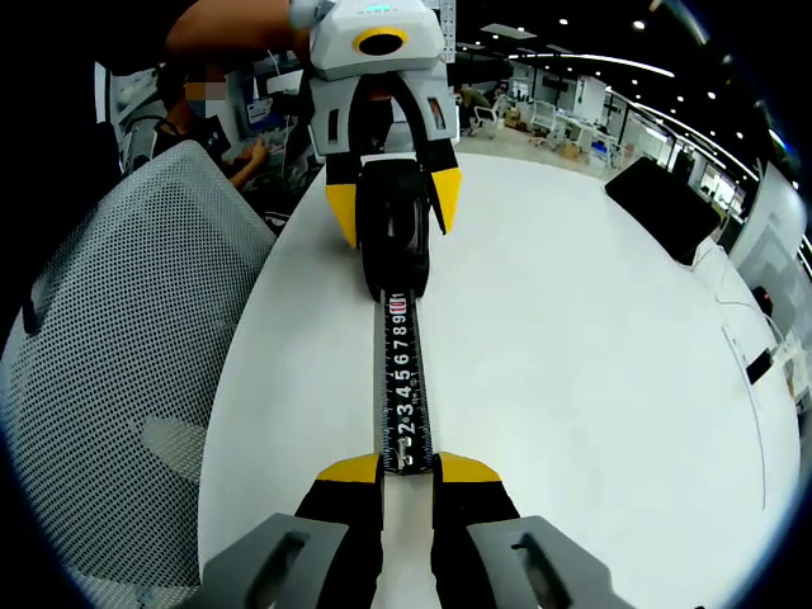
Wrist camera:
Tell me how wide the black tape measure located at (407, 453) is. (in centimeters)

2.2 centimetres

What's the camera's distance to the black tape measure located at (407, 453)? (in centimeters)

Looks like 11.5 centimetres.

